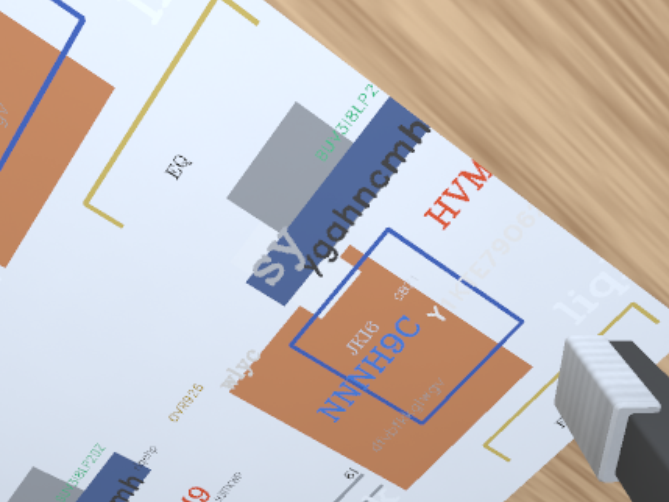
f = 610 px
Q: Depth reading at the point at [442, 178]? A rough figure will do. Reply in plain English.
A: I'd estimate 18 cm.
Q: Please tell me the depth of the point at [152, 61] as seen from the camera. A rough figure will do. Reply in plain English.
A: The depth is 16 cm.
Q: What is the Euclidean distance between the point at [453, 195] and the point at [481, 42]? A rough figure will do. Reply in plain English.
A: My estimate is 4 cm.
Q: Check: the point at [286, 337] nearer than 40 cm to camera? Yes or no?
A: Yes
